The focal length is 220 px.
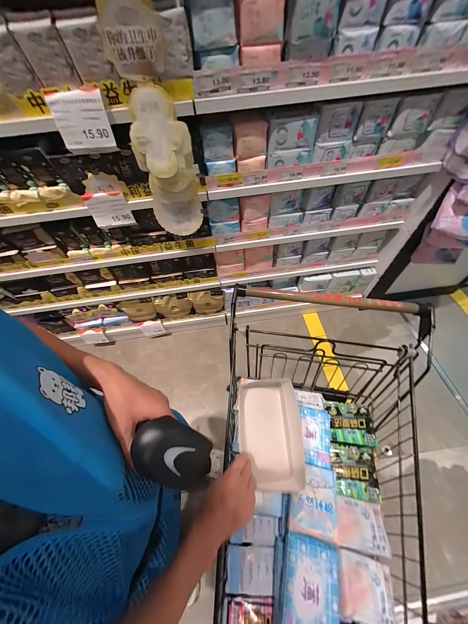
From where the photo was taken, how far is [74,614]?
8.46 inches

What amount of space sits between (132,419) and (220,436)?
3.548 feet

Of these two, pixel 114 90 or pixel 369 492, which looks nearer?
pixel 369 492

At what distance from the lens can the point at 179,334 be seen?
1.624m

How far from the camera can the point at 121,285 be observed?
4.011 feet

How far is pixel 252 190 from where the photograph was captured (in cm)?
86.3

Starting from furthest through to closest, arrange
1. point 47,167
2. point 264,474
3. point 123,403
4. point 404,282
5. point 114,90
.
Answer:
point 404,282, point 47,167, point 114,90, point 264,474, point 123,403

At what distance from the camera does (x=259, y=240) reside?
1062mm

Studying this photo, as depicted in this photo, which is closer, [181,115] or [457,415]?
[181,115]

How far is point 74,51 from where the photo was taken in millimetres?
523

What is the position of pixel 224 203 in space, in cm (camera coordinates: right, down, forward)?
(-3.8, -44.7, 90.6)

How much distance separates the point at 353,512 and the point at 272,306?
1.116m

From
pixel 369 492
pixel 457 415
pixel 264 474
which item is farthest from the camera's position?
pixel 457 415

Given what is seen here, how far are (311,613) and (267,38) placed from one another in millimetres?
1171

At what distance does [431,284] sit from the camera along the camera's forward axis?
162.8 cm

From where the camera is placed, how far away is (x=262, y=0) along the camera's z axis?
1.570ft

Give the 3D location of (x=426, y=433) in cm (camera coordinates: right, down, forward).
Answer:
(104.7, 66.1, 120.1)

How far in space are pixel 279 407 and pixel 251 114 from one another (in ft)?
2.760

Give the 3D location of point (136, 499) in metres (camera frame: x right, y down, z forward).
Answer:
(-0.123, 0.238, 0.280)

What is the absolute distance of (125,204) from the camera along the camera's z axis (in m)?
0.830

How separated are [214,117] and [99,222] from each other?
56.2 centimetres

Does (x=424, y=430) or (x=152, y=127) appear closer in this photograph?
(x=152, y=127)

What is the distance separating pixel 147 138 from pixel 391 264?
4.380 ft
